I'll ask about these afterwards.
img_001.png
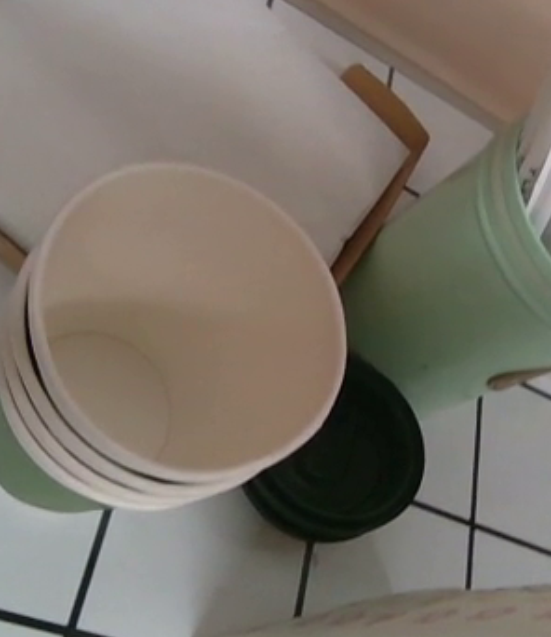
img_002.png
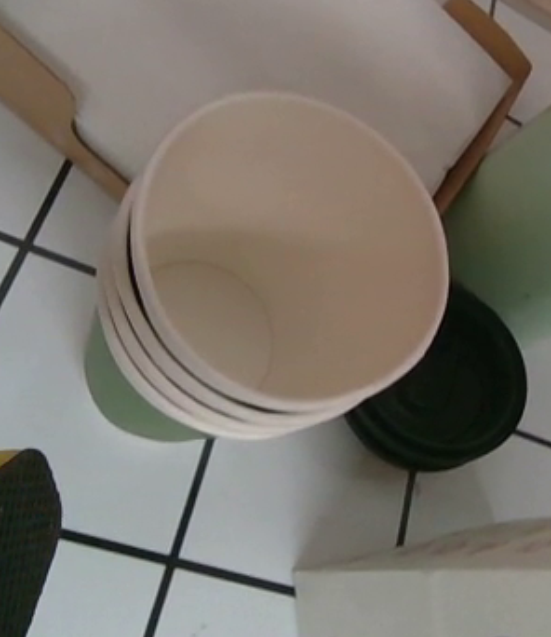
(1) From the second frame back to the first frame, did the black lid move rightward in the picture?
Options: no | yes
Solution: no
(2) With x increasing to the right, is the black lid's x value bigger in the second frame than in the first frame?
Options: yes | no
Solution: yes
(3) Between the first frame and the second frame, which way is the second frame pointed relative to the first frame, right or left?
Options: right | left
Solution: left
